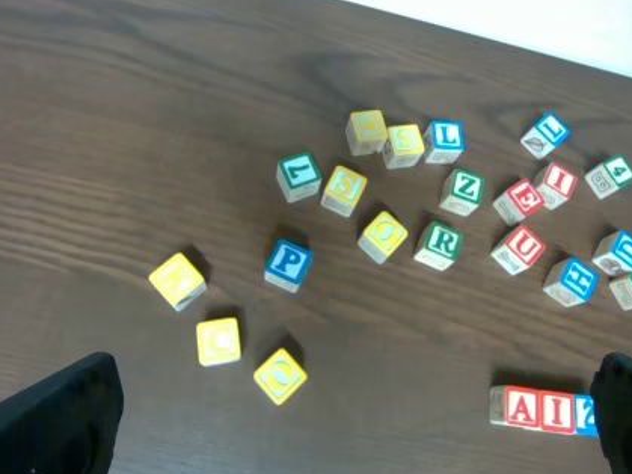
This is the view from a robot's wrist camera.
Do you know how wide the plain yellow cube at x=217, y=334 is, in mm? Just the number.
29
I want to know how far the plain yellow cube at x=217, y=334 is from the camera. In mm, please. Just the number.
364
